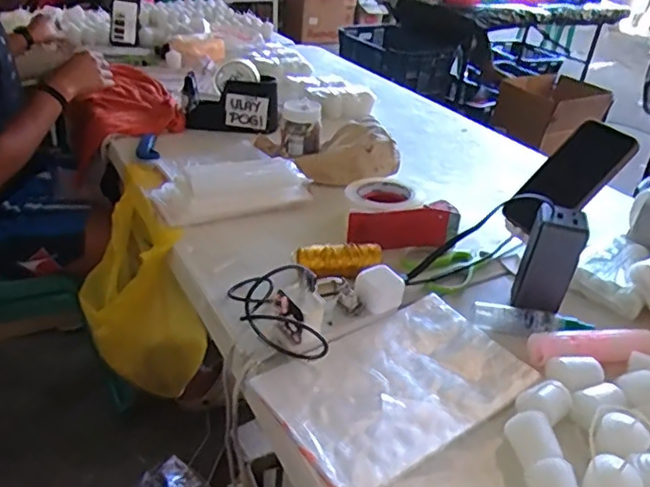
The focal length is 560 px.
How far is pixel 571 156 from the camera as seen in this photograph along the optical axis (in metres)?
0.713

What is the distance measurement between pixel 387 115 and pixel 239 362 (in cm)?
86.5

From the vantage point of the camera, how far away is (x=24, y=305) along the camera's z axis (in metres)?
1.121

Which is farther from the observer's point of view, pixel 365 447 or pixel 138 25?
pixel 138 25

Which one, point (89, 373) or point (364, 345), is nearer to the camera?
point (364, 345)

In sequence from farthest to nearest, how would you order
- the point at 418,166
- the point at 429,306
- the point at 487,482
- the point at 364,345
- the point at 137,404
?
the point at 137,404
the point at 418,166
the point at 429,306
the point at 364,345
the point at 487,482

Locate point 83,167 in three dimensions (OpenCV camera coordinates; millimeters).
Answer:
(-518, -164, 1189)

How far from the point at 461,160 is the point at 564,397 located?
0.678 m

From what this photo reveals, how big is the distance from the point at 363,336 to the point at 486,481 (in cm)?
18.9

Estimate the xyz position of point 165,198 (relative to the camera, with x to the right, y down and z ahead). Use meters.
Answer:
(-0.243, -0.068, 0.846)

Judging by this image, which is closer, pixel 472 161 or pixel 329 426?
pixel 329 426

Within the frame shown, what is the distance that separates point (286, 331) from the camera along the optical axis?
1.860 ft

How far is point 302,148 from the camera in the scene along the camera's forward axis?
1.000m

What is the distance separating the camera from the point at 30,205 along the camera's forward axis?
1097 mm

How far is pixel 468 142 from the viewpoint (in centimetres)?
121.7

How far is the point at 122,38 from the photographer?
66.96 inches

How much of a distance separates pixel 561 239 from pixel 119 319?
0.617m

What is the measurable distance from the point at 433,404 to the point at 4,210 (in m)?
0.989

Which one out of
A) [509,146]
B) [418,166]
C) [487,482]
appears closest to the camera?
[487,482]

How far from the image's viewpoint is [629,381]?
561mm

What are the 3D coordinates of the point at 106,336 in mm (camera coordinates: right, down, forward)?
(-345, 146, 874)

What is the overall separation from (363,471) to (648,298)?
43.6 centimetres

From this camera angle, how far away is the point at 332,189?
91.6 centimetres
